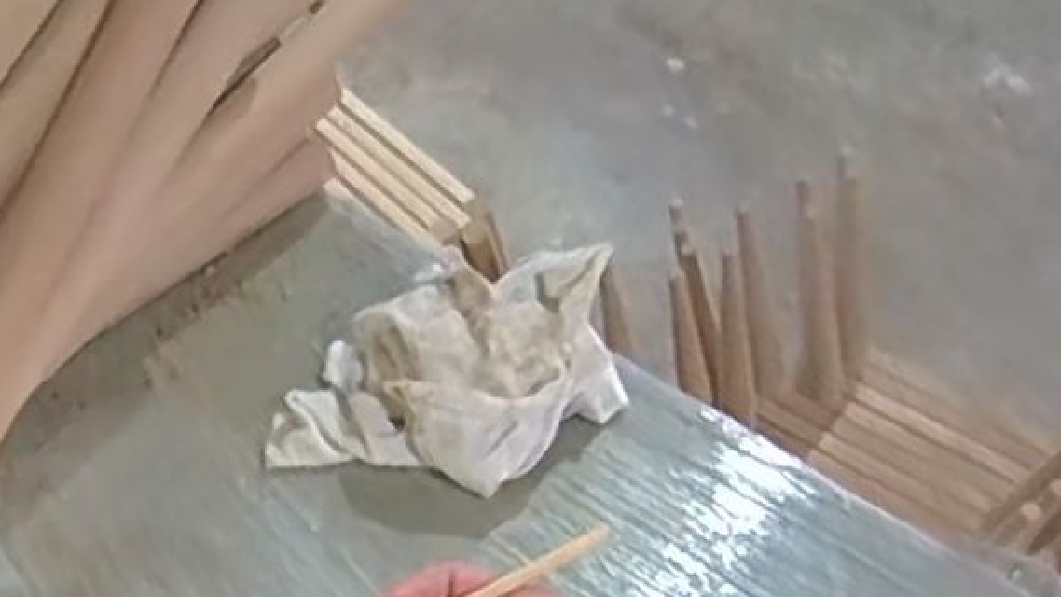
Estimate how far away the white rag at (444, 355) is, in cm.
80.8
